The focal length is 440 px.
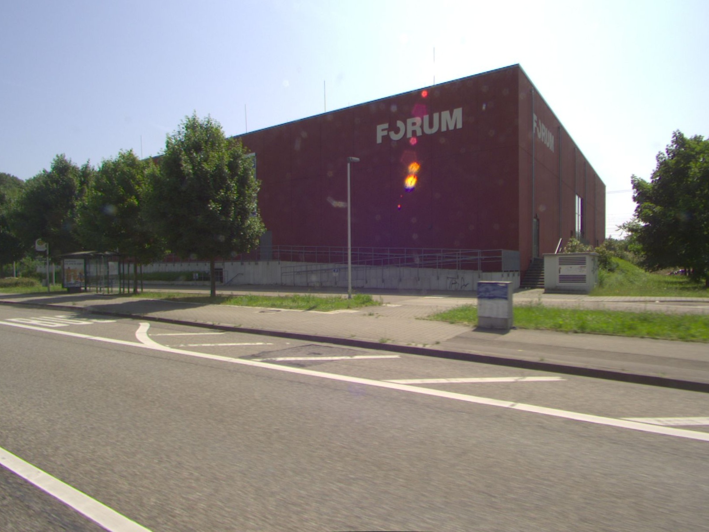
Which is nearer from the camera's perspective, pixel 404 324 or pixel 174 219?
pixel 404 324

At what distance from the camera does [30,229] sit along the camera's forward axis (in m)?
28.4

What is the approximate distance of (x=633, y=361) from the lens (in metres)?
6.87

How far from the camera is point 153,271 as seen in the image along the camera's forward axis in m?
42.6

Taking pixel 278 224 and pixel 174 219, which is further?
pixel 278 224

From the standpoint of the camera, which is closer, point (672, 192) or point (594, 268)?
point (594, 268)

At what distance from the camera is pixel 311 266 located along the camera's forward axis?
101 ft

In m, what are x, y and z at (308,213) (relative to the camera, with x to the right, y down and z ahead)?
(-3.43, -3.81, 33.21)

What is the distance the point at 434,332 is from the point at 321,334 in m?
2.72

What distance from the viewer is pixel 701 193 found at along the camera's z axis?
20857 millimetres

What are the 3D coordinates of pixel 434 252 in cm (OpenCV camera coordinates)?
(505, -83, 2703)

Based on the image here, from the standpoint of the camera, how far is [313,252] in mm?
32933

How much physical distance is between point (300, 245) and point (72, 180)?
50.0ft

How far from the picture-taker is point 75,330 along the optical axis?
12.3 metres

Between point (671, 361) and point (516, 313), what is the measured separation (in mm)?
4712

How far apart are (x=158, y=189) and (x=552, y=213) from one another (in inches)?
1015

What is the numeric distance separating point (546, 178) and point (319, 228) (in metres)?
16.4

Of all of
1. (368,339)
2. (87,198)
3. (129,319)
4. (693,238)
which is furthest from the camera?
(87,198)

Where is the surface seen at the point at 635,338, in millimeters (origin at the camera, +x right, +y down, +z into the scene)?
(5774, 1434, 8595)

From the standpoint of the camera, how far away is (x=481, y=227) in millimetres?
25202

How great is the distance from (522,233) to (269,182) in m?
20.4

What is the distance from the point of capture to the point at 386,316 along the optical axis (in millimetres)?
13015

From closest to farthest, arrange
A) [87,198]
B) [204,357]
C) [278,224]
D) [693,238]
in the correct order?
1. [204,357]
2. [693,238]
3. [87,198]
4. [278,224]
